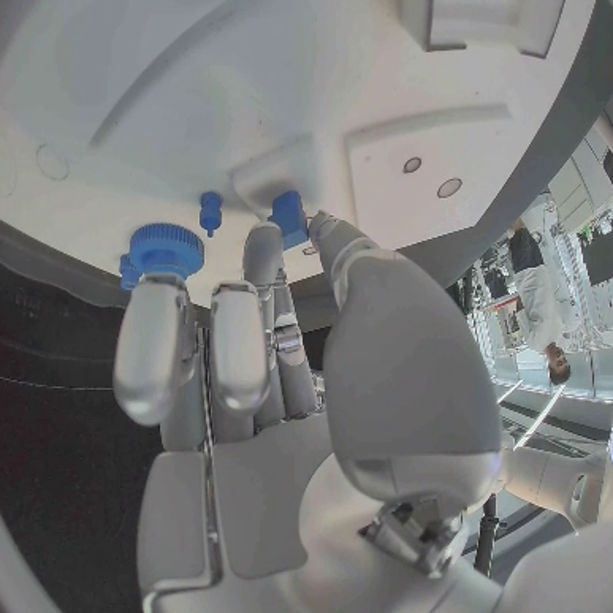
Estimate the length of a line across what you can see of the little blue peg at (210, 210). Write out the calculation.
True size ≈ 2.3 cm
Edges: (210, 192), (210, 236)
Size in the image = 236 − 192 = 44 px
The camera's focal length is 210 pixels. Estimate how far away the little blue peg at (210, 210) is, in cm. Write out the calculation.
Distance = focal length × true size ÷ size in the image = 210 × 2.3 ÷ 44 = 11.0 cm
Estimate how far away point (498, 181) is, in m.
0.146
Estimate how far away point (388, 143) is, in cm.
10.3
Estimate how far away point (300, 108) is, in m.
0.085
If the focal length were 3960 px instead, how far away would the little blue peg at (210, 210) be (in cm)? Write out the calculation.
Distance = focal length × true size ÷ size in the image = 3960 × 2.3 ÷ 44 = 207.0 cm
